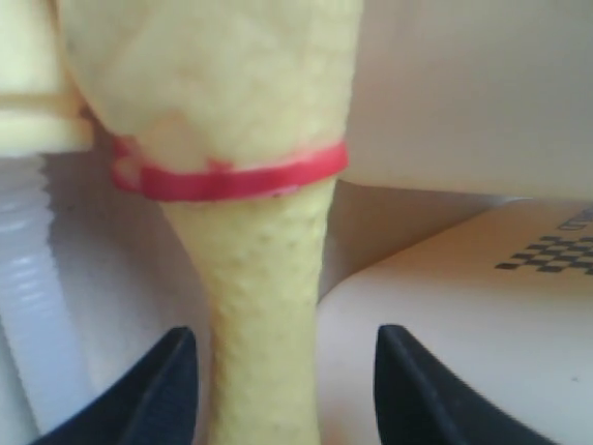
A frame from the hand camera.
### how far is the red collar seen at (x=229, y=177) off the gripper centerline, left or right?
Left: 1.0 cm.

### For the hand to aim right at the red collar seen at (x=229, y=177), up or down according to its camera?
Up.

